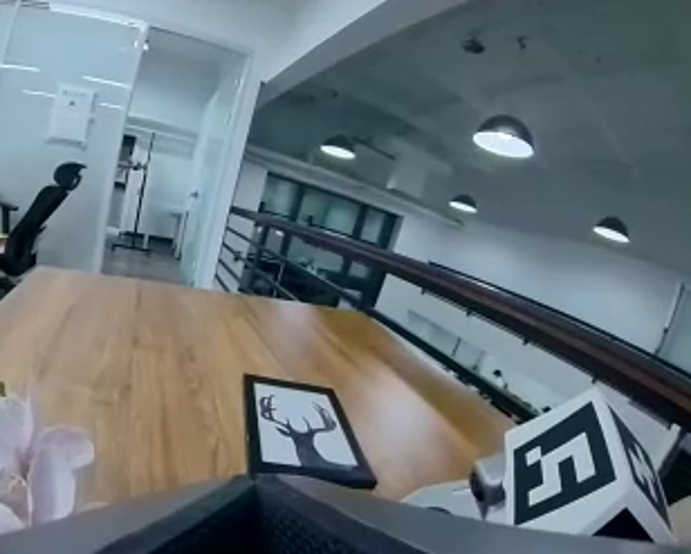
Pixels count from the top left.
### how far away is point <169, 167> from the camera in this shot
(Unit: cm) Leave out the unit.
452.1

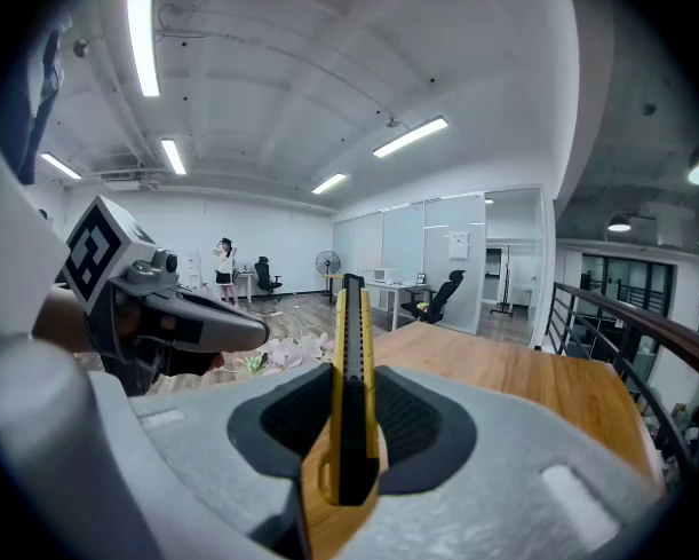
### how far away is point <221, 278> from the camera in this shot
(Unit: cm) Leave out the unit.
310.9

